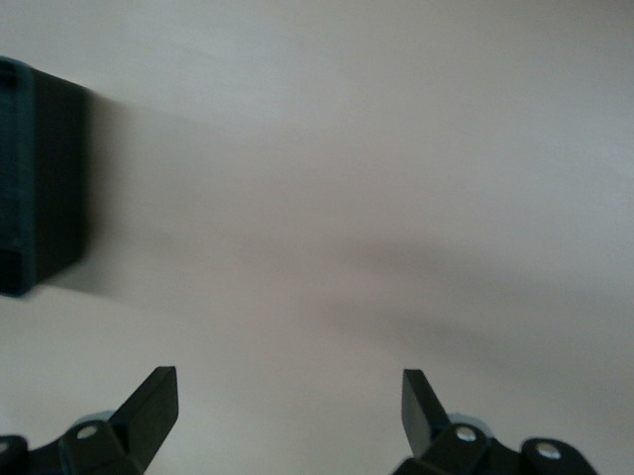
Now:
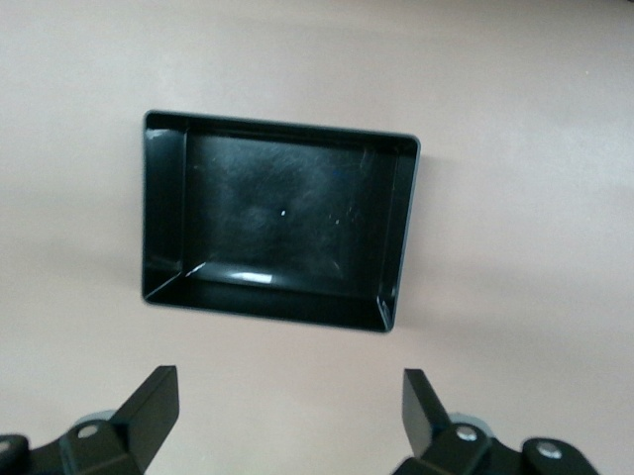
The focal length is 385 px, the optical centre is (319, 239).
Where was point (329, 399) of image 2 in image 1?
hidden
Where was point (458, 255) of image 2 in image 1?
out of view
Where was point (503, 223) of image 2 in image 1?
out of view
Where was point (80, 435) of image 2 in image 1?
on the gripper
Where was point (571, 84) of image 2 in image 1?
out of view
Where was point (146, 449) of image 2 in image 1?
on the gripper
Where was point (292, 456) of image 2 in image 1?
out of view
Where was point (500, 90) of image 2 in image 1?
out of view
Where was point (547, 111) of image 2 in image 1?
out of view
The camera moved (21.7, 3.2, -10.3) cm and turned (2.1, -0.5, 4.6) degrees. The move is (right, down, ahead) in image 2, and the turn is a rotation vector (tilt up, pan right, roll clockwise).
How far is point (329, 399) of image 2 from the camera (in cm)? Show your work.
Match in image 1: hidden, so can't triangulate
Estimated depth ≈ 61.1 cm
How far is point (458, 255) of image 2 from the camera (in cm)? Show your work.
Match in image 1: out of view, so can't triangulate
Estimated depth ≈ 55.6 cm
